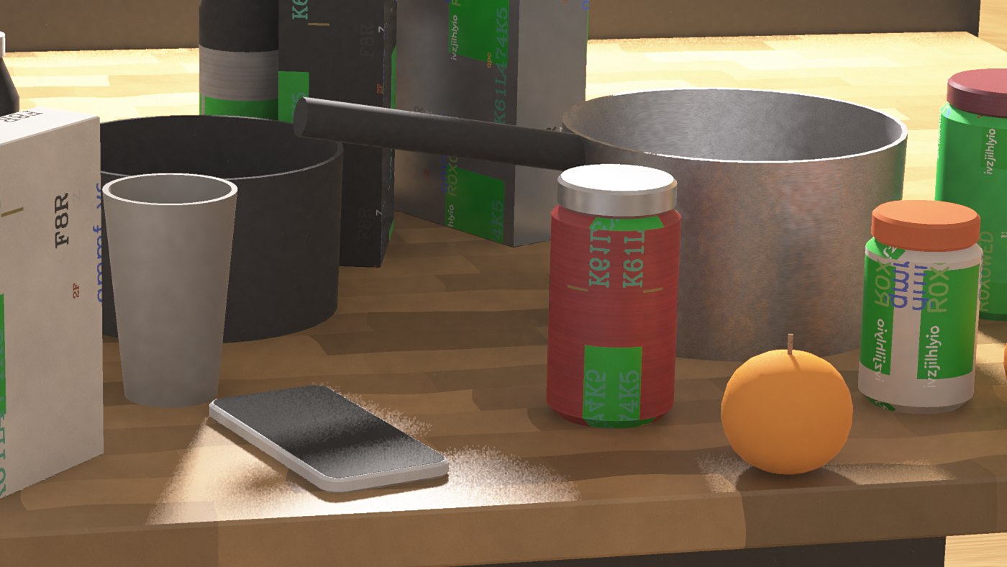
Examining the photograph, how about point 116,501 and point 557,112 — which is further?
point 557,112

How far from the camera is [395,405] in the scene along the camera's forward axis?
1657mm

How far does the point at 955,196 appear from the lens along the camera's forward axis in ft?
6.02

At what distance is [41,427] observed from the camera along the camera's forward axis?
4.981 ft

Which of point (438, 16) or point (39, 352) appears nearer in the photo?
point (39, 352)

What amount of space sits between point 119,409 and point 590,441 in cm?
24.9

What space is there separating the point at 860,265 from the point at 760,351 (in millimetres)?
76

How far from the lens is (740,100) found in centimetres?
190.7

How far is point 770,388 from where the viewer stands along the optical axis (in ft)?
5.03

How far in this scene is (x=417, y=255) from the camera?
77.03 inches

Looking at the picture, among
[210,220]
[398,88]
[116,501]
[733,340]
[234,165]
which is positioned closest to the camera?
[116,501]

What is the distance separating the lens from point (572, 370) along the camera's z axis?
1620 mm

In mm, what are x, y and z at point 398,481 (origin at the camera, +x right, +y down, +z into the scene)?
(-51, 97, 1531)

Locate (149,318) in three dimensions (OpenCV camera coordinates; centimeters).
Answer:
(-18.4, 1.8, 162.7)

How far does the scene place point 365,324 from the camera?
1803 millimetres

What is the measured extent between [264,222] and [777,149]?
0.34m

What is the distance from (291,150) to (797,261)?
1.079 ft
